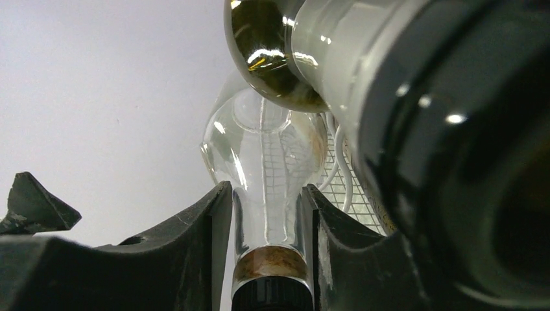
- In terms of distance to the camera, which is greater: the surface at [253, 280] or the surface at [220, 21]? Reply in plain English.
- The surface at [220, 21] sits farther back.
- Estimate depth: the surface at [321, 224]. Reply in plain English.
- Roughly 9.1 cm.
- Estimate, in the real 3D scene, the distance from the surface at [205, 263] to the surface at [253, 280]. Reply in plain English.
- 1.7 cm
